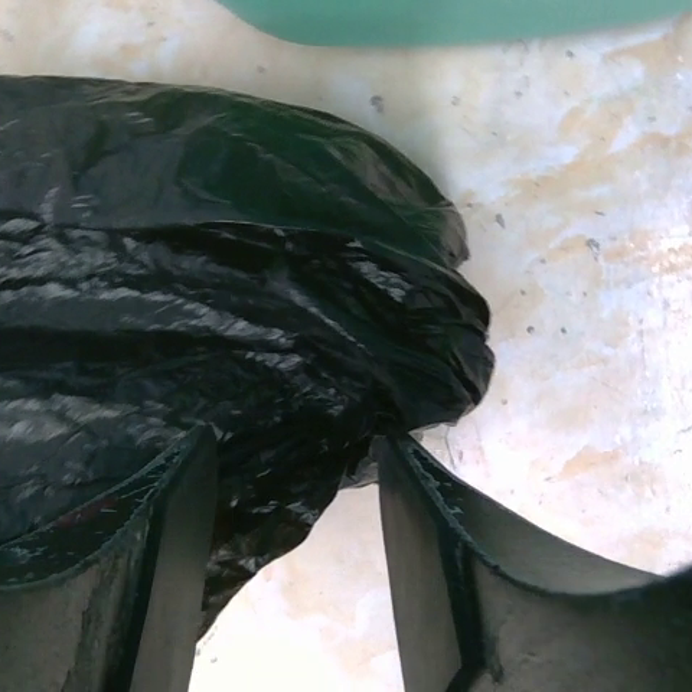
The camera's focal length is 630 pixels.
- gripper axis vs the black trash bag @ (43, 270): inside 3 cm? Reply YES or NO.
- NO
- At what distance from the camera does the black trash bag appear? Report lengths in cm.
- 17.6 cm.
